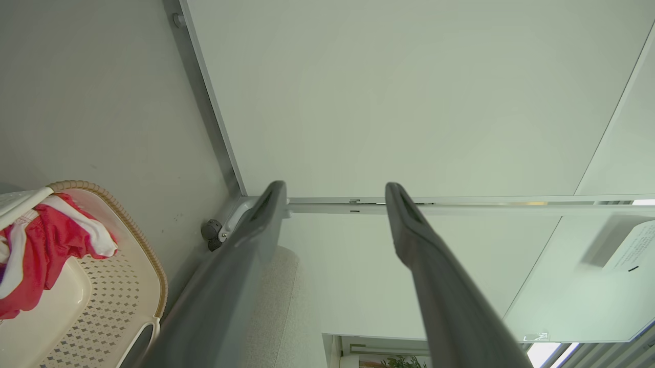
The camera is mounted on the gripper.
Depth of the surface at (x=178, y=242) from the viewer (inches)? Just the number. 27.1
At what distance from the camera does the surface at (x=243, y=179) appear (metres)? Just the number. 0.902
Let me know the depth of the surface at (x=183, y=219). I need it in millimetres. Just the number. 709
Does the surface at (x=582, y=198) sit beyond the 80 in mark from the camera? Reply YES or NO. NO
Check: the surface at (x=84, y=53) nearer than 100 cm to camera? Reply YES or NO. YES
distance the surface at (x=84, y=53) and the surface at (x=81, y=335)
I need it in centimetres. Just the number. 50.4
